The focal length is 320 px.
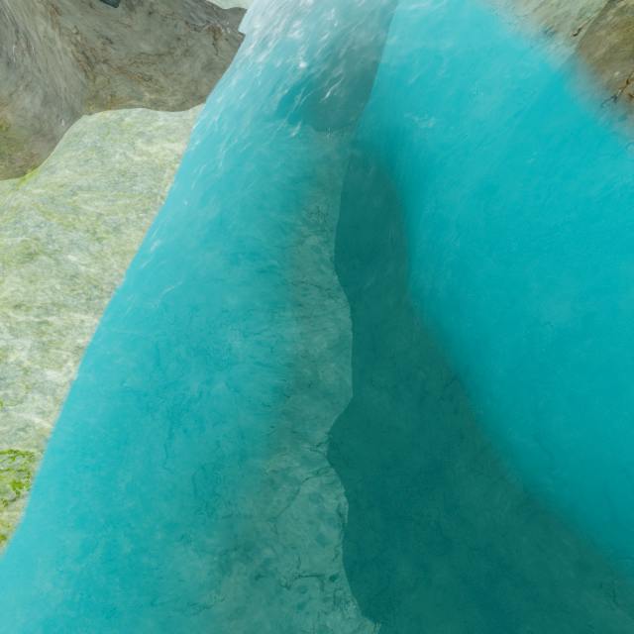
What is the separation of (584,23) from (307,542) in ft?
50.1

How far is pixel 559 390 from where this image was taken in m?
5.90

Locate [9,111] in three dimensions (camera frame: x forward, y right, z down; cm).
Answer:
(2116, -2053, -1372)

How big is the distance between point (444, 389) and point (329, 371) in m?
4.50

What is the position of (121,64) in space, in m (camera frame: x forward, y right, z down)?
(18.48, -11.41, -14.70)

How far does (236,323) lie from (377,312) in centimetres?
570

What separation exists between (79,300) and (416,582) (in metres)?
16.2

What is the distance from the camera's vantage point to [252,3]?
74.1 feet

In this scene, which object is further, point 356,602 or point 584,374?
point 356,602

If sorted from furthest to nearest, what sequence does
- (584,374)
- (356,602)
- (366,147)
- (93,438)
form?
(366,147), (93,438), (356,602), (584,374)

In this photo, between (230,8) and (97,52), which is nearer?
(97,52)

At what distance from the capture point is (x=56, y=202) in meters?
13.9

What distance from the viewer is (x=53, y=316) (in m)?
12.4

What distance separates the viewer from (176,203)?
14852mm

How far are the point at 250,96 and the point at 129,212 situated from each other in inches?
422

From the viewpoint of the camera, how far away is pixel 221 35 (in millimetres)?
18906

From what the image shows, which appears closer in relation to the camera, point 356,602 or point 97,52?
point 356,602

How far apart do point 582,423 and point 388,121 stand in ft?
41.5

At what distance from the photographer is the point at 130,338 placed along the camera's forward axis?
41.9 feet

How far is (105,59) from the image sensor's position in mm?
18344

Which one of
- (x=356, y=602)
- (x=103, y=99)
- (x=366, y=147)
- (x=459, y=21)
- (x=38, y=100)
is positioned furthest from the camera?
(x=38, y=100)

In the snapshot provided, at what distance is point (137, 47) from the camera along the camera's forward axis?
1895 cm

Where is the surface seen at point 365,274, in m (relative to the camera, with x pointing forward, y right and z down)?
(15.17, 2.30, -2.02)
